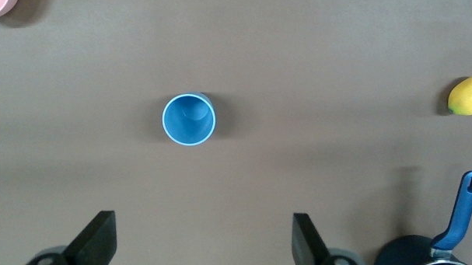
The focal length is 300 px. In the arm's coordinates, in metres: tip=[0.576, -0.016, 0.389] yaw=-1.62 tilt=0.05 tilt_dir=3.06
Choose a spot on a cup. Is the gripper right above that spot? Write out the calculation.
Cup: at (189, 116)
Going straight down, the gripper lands at: (218, 108)
Error right in the picture ≈ -0.053 m
Error up in the picture ≈ -0.015 m
Picture right, in the arm's axes = (cos(yaw), sin(yaw)) = (cos(-1.62), sin(-1.62)) = (-0.049, -0.999)
Picture up, in the arm's axes = (-sin(yaw), cos(yaw)) = (0.999, -0.049)
Move = error right × picture right + error up × picture up = -0.053 × (-0.049, -0.999) + (-0.015) × (0.999, -0.049) = (-0.012, 0.054) m
Goal = tip + move = (0.576, -0.016) + (-0.012, 0.054) = (0.564, 0.038) m
Length of the move = √((-0.012)² + 0.054²) = 0.055 m
Lined up (within 0.02 m)? 0.055 ≥ 0.02, so no
